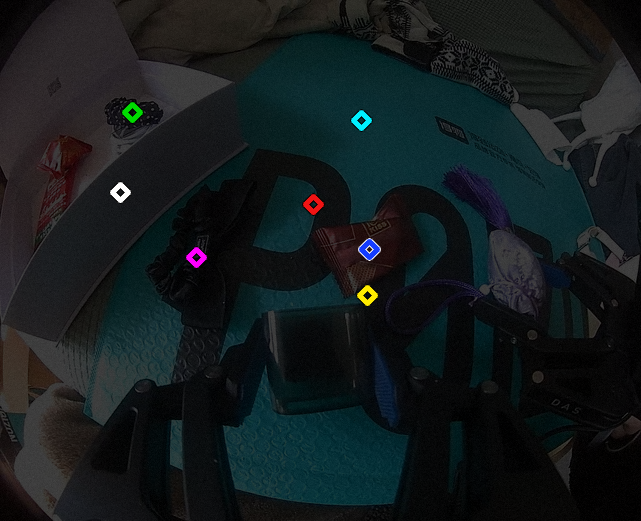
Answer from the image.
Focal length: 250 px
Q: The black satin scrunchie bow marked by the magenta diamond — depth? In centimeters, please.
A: 14.8 cm
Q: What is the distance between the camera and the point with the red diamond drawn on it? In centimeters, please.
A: 19.2 cm
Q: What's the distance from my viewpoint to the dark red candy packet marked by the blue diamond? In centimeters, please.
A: 16.8 cm
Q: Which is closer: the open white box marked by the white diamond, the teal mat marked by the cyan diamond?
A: the open white box
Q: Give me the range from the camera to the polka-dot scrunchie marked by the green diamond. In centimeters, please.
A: 18.1 cm
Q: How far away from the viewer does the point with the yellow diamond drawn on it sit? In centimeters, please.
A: 16.6 cm
